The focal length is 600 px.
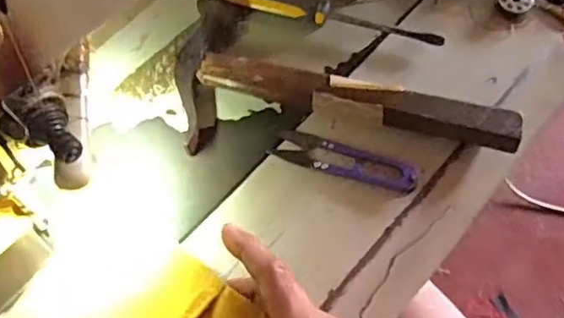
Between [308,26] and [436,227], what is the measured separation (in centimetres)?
17.5

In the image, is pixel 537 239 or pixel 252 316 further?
pixel 537 239

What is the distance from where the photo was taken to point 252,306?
0.322m

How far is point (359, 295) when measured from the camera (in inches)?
14.91

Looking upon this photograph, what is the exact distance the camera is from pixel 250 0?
45.4 cm

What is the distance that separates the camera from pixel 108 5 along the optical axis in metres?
0.270

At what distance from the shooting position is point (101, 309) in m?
0.364

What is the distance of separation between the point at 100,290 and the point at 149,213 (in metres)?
0.056

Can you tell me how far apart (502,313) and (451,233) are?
0.813 m

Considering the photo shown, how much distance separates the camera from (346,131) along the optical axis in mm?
419

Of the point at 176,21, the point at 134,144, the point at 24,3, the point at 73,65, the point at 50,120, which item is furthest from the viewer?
the point at 176,21

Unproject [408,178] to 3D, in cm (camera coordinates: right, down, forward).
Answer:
(8.3, 1.2, 39.8)

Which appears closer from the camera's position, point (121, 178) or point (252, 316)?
point (252, 316)

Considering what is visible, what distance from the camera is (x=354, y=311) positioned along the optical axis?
377 millimetres

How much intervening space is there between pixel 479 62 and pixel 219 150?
20.1 cm

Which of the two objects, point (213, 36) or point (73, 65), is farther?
point (213, 36)

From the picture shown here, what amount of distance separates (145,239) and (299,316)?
136 mm

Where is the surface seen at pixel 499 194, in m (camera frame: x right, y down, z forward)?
(0.429, 0.069, 1.204)

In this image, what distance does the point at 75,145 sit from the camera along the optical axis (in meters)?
0.284

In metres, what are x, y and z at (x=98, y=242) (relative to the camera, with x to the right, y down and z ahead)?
(-0.117, 0.052, 0.389)

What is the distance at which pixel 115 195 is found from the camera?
1.330 feet

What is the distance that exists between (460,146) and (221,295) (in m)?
0.194

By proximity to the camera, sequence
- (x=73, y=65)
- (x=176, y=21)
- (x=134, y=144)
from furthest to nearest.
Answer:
(x=176, y=21) > (x=134, y=144) > (x=73, y=65)
